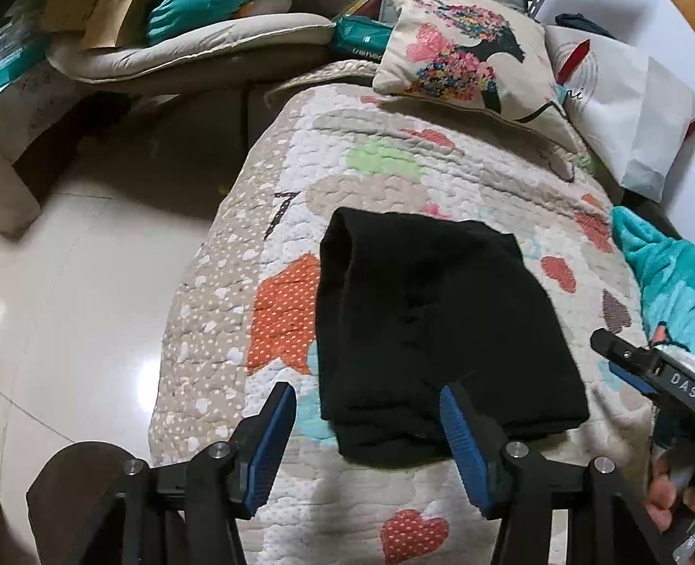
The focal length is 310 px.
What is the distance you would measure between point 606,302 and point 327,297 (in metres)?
0.402

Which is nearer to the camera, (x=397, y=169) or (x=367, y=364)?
(x=367, y=364)

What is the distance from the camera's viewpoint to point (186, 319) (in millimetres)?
241

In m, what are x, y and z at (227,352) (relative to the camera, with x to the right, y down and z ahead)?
(-0.089, 0.050, 0.213)

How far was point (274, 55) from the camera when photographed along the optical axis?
43.9 centimetres

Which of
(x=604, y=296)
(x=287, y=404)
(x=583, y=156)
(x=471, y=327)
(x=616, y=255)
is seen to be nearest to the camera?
(x=287, y=404)

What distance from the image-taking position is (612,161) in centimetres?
46.9

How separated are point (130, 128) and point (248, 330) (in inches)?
46.70

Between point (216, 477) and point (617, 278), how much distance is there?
561 mm

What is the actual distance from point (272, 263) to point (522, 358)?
0.686ft

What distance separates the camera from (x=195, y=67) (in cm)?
41.3

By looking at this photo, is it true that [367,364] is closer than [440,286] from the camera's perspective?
Yes

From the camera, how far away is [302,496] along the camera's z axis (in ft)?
0.518

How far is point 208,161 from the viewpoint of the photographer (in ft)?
2.708

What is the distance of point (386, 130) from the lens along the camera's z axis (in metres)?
0.382

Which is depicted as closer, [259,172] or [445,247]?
[445,247]

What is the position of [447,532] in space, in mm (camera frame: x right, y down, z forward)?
(65, 167, 151)

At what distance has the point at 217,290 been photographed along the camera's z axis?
0.813 ft

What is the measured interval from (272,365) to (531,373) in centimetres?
18.5

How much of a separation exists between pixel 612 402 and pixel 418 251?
0.304m

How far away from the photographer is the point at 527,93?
386 mm

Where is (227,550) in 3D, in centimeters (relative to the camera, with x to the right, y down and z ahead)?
(-2.5, 5.1, 4.1)

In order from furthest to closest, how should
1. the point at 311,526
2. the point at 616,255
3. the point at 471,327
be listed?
the point at 616,255, the point at 471,327, the point at 311,526
